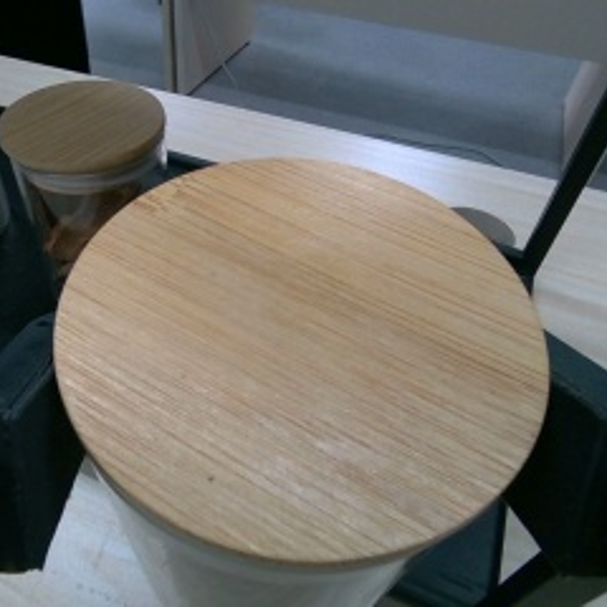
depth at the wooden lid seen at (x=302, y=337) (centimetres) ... 6.5
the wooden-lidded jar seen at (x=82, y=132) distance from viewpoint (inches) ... 8.5
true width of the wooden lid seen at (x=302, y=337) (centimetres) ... 5.7
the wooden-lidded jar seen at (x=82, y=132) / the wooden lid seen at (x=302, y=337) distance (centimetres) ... 17.8
